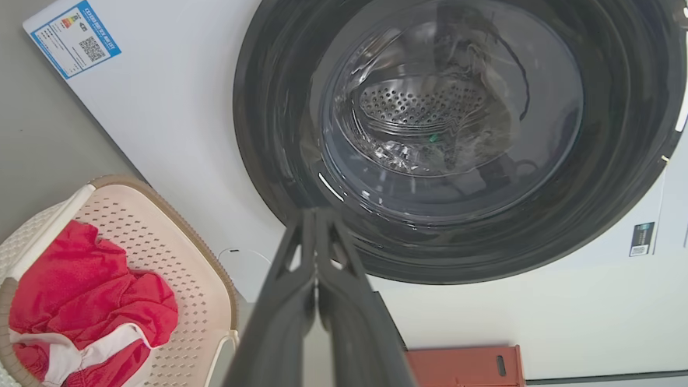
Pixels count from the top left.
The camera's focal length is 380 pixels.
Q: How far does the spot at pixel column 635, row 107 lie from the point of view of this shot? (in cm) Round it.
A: 44
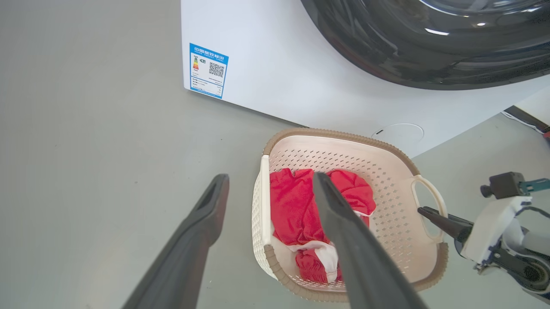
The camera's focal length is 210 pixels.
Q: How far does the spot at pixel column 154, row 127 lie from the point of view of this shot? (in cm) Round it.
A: 41
